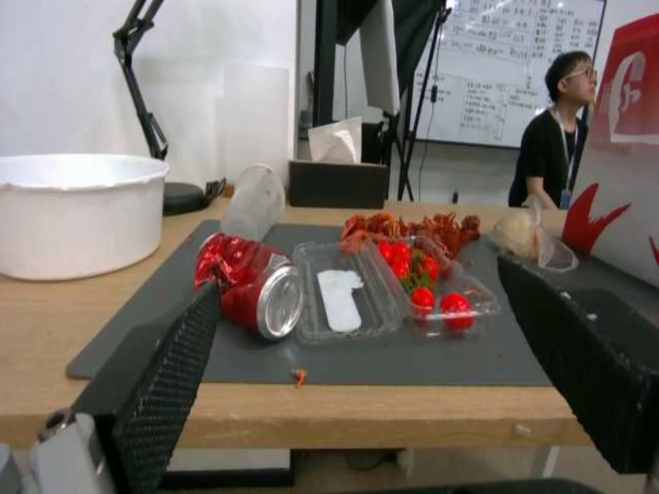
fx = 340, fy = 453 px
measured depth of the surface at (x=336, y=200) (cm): 78.6
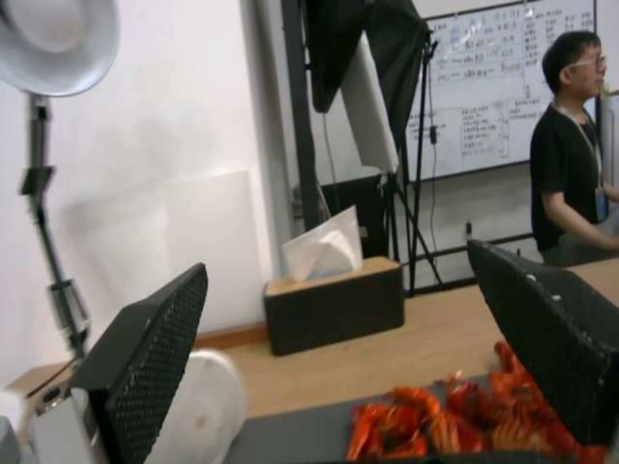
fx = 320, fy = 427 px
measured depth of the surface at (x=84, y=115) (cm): 57.9
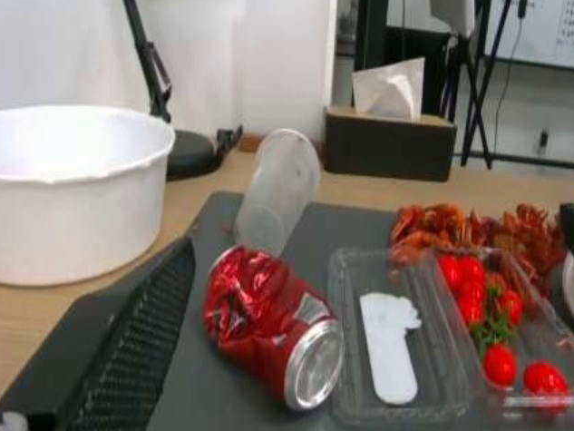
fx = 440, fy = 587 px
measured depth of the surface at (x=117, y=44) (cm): 88.5
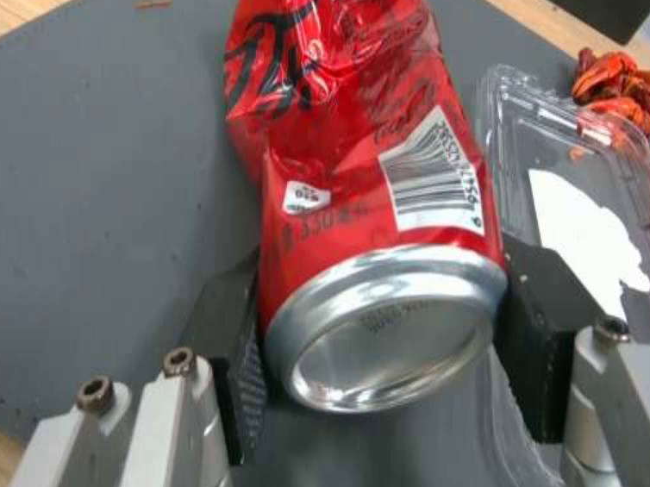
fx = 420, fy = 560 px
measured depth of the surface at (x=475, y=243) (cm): 8.8
